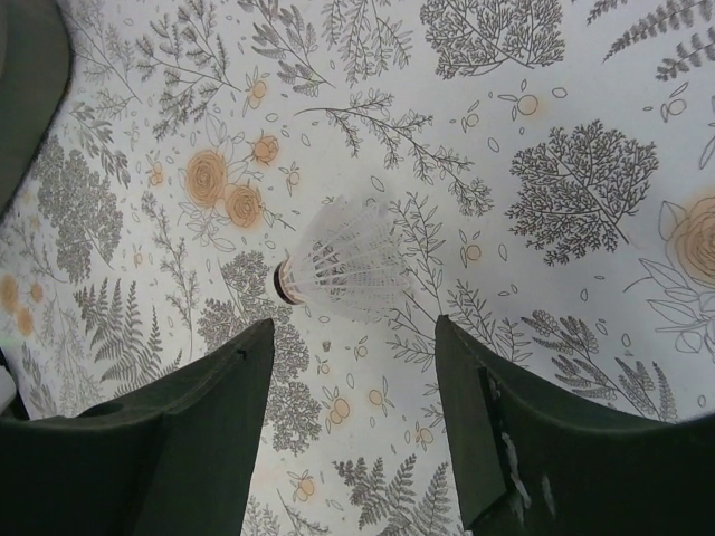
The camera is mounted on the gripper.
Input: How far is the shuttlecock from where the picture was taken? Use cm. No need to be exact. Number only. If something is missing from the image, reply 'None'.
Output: 25
